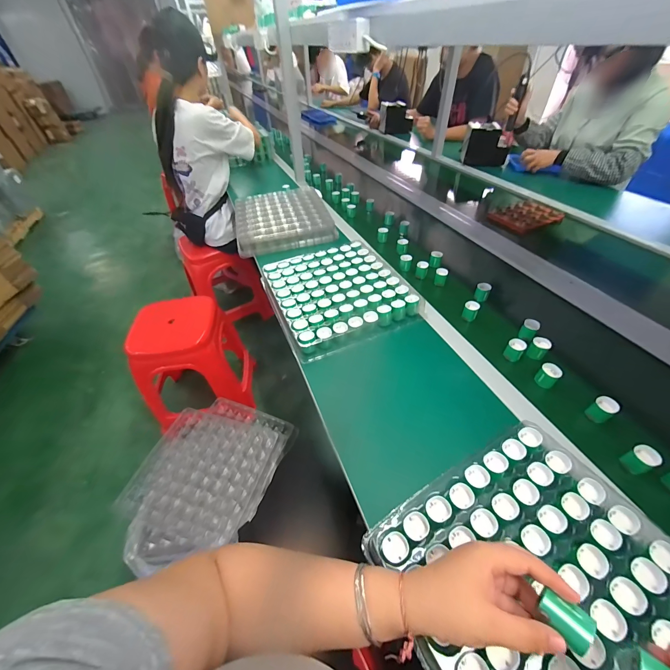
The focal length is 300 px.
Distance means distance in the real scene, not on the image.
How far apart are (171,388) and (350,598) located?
59.04 inches

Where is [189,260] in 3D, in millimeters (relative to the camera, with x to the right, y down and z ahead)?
(-746, -381, 1515)

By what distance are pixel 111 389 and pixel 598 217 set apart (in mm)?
2264

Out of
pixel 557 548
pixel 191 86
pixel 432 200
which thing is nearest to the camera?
pixel 557 548

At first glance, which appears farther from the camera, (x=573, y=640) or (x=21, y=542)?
(x=21, y=542)

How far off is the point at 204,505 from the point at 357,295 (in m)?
0.67

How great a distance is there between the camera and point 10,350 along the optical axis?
1636mm

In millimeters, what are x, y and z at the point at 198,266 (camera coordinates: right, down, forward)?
(-692, -347, 1503)

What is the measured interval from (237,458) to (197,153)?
1.17m

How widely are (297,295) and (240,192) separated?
92.9 cm

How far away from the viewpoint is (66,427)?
1.28 meters

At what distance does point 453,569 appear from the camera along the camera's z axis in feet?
0.91

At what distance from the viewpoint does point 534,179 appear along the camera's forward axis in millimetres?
1349

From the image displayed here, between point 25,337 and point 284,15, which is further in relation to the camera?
point 25,337

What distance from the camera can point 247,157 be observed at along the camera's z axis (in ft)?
4.41

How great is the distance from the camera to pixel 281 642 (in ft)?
0.91

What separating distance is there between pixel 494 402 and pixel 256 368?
1154 millimetres

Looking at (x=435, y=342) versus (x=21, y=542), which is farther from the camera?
(x=21, y=542)

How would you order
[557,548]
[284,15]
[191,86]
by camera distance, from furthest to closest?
[191,86], [284,15], [557,548]

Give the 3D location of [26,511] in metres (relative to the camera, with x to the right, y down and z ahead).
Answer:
(-1.135, 0.647, 1.096)

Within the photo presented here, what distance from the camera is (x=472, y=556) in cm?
28.0

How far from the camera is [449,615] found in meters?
0.26

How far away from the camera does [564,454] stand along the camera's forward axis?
409mm
